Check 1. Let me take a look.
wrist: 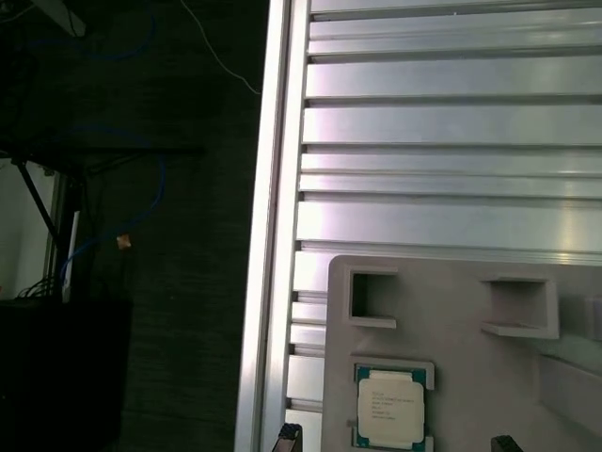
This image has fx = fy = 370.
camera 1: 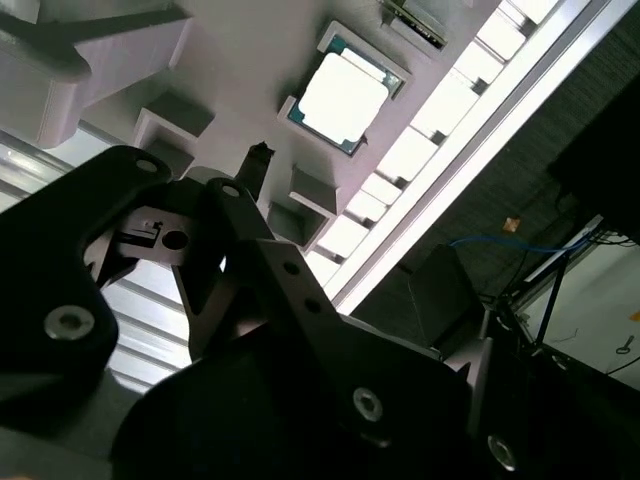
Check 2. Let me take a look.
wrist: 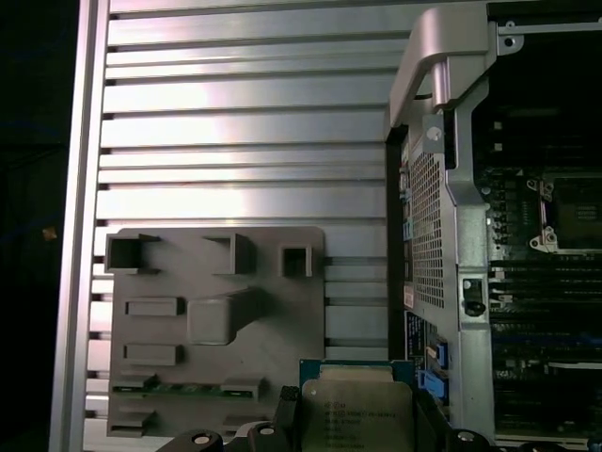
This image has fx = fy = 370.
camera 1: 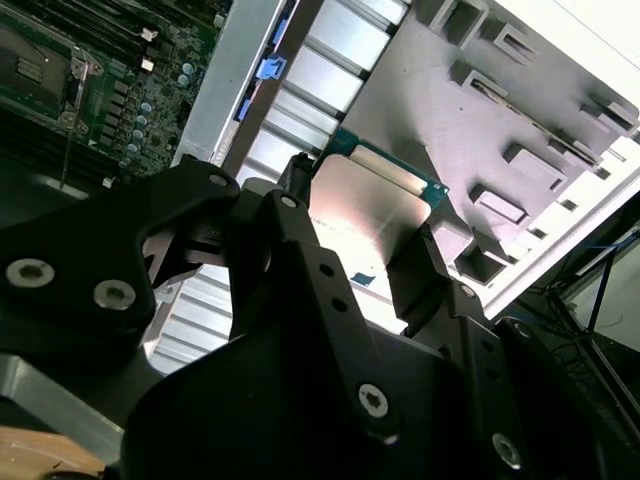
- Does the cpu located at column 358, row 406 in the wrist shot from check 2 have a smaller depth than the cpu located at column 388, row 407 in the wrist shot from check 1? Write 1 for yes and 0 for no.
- 1
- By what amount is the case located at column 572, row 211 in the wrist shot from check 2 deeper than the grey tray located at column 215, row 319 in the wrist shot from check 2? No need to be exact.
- Approximately 0.10 meters.
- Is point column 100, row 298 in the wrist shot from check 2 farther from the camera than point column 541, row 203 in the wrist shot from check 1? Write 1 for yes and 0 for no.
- 1
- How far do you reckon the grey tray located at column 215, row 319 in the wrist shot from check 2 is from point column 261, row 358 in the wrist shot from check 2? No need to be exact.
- Approximately 0.15 meters.
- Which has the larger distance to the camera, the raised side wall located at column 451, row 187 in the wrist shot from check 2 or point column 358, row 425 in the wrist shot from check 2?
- The raised side wall located at column 451, row 187 in the wrist shot from check 2.
